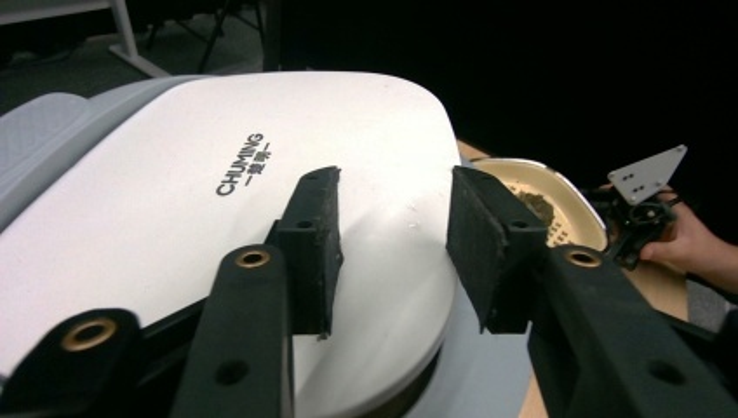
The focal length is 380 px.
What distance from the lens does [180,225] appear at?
126mm

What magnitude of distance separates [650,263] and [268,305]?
0.656 meters

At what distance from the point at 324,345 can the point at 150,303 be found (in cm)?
4.9

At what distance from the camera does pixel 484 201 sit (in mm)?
89

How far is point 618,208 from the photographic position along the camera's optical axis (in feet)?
1.623

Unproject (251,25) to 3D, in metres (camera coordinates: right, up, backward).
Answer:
(-0.631, 0.997, -2.044)

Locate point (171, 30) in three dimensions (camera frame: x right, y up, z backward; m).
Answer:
(-1.050, 0.953, -2.005)

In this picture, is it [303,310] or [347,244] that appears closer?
[303,310]

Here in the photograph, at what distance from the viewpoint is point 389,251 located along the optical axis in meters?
0.122

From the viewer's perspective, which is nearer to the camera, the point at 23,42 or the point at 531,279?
the point at 531,279

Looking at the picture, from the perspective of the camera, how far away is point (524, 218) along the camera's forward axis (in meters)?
0.081

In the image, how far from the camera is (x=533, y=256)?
0.256 ft

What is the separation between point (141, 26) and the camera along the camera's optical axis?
73.38 inches

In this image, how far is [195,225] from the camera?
12.6 cm

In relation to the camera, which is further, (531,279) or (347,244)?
(347,244)

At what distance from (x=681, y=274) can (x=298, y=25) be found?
4.274 feet

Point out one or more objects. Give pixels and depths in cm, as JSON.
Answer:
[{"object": "white bin lid", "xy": [218, 201], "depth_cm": 13.7}, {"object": "cream perforated container", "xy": [568, 201], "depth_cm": 40.8}]

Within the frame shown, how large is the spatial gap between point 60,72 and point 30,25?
0.230 metres
